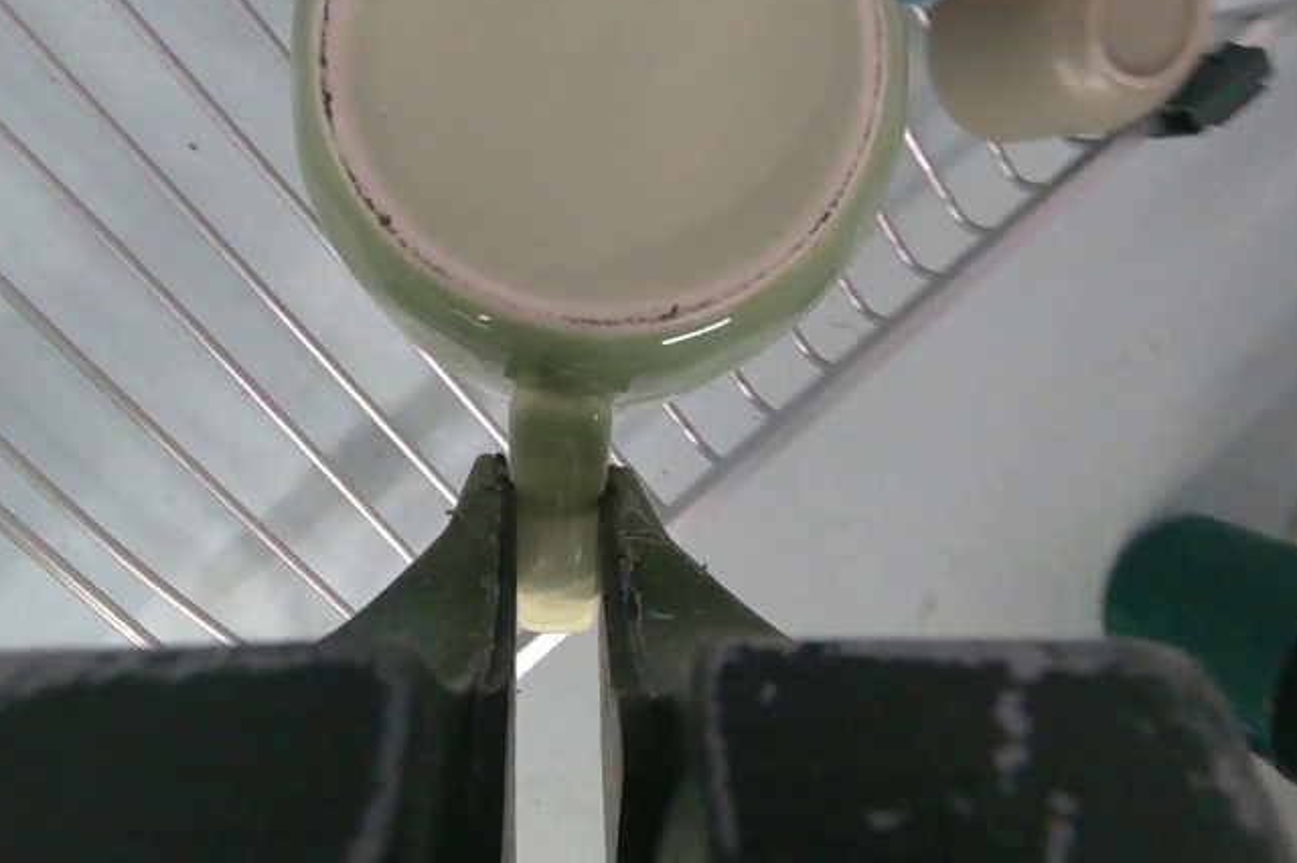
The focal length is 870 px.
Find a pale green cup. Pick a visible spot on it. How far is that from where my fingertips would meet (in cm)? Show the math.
Where the fingertips would meet: pixel (577, 484), depth ≈ 14.9 cm
Pale green cup: pixel (604, 94), depth ≈ 10.6 cm
Forward = object depth − fingertip depth = 10.6 − 14.9 = -4.3 cm
Right of the fingertips ≈ 0.4 cm
Down from the fingertips ≈ -5.3 cm
Straight-line distance = √(forward² + right² + down²) = √((-4.3)² + 0.4² + (-5.3)²) = 6.8 cm
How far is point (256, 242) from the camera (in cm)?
28.1
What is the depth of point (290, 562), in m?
0.305
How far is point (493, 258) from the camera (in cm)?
10.5
